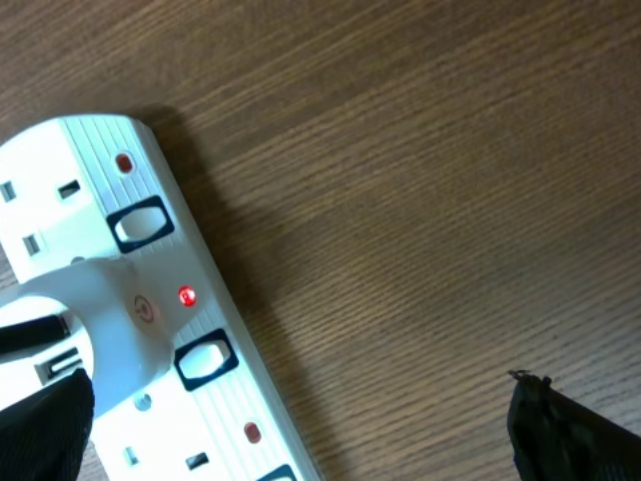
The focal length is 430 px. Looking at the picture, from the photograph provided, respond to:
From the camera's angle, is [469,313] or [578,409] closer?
[578,409]

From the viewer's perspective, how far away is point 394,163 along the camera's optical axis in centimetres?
16.7

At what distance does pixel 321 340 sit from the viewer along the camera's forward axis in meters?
0.17

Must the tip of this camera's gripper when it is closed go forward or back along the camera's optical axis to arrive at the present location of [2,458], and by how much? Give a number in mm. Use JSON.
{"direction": "back", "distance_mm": 30}

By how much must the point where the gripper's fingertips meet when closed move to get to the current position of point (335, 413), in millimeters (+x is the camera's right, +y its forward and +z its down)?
(10, 75, 33)

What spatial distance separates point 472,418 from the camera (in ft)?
0.54

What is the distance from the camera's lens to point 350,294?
0.17m

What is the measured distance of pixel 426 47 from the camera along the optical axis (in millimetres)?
165

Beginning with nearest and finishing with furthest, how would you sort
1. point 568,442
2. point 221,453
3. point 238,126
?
point 568,442 → point 221,453 → point 238,126

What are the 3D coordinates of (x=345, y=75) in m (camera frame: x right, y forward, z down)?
(0.009, 0.168, -0.064)

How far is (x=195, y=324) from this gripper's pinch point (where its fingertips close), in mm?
71

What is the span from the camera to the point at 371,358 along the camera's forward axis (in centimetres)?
16.8

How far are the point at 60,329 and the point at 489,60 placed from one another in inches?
6.68

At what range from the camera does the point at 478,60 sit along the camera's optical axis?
16.4cm

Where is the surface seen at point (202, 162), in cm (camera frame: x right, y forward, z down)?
(-4.8, 17.4, -3.2)

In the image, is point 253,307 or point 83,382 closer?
point 83,382

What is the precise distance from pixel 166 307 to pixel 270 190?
0.06 m

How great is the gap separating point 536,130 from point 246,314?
0.13 m

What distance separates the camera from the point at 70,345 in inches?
4.64

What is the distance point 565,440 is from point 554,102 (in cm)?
12.8

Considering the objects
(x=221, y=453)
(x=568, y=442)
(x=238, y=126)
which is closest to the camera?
(x=568, y=442)

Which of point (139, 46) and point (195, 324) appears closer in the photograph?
point (195, 324)

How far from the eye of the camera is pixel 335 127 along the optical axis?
0.17 meters

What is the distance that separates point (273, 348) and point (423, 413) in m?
0.06

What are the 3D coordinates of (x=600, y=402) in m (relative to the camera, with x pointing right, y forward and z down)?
(0.102, 0.161, 0.059)

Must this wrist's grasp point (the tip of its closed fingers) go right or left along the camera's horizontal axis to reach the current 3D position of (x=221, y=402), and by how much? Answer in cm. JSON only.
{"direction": "left", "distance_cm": 3.1}

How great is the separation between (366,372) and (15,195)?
148mm
